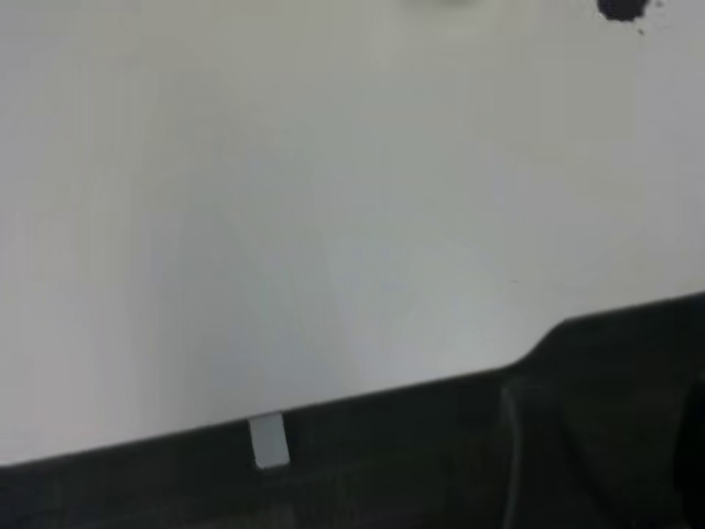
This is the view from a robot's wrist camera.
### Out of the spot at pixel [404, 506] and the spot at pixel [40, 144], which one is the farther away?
The spot at pixel [404, 506].

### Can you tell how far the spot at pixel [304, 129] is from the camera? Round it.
54 cm.

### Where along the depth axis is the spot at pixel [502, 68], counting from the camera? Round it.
55 cm.

